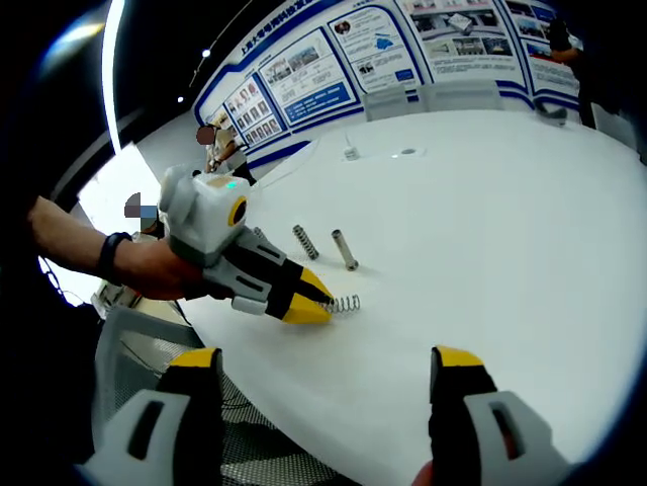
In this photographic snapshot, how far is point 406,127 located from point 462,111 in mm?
341

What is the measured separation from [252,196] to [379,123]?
2.351ft

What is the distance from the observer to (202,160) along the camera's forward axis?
3.822m

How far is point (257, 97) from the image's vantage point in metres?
2.424

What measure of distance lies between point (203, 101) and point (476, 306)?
487.9 cm

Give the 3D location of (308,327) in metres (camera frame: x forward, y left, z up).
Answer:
(0.232, 0.021, -0.088)

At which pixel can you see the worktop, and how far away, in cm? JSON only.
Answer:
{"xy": [485, 201], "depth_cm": 25.0}

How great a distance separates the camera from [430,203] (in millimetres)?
303

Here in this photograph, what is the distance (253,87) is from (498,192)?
3.367 metres

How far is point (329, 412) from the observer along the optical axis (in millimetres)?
149

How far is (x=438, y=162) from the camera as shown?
0.388 m

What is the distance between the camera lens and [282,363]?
20.6 centimetres

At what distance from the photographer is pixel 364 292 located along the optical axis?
23.7 centimetres

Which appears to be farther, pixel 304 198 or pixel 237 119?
pixel 237 119

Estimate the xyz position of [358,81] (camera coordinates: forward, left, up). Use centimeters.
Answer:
(171.2, -32.5, 179.0)

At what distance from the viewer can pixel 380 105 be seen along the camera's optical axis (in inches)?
64.99

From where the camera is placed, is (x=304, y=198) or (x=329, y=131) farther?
(x=329, y=131)

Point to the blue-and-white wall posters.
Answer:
[349, 65]
